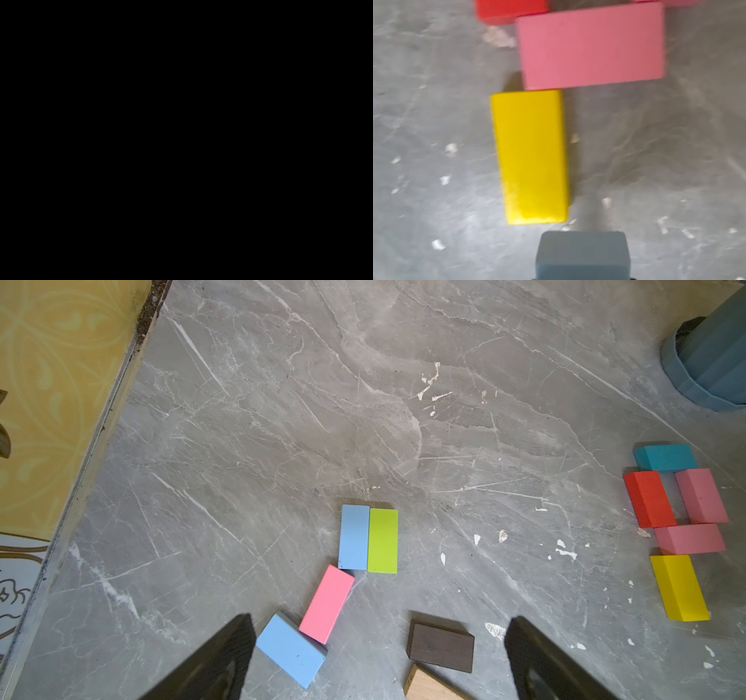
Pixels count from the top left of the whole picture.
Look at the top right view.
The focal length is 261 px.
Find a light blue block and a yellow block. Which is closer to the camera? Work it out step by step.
Light blue block: at (582, 257), depth: about 7.9 cm
Yellow block: at (530, 157), depth: about 12.3 cm
Compare the depths: 7.9 < 12.3
Answer: light blue block
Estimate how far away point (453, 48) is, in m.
0.127
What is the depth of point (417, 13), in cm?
12.4
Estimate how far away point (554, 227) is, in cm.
14.6
